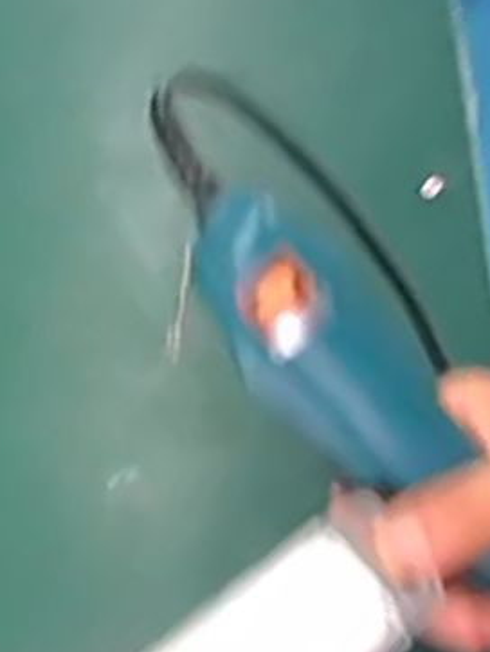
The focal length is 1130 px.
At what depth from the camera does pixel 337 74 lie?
0.784 metres

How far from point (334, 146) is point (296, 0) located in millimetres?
104

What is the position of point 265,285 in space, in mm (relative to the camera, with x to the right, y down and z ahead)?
(6, -12, 342)

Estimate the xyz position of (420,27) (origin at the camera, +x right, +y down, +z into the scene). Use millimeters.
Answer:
(112, -191, 763)

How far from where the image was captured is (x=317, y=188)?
40.4 cm

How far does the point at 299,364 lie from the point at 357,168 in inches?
19.17

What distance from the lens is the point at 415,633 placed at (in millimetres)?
340

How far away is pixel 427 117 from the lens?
2.620 feet

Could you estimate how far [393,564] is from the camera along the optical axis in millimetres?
349

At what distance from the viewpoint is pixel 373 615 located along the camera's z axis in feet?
1.104

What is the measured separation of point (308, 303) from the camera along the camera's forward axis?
346 mm

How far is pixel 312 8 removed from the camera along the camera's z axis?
75.9 centimetres

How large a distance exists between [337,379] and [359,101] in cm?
47.3

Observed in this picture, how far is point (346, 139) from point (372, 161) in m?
0.024

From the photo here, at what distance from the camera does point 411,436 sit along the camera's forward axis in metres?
0.361

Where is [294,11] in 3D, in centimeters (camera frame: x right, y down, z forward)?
(3.1, -20.2, 75.8)
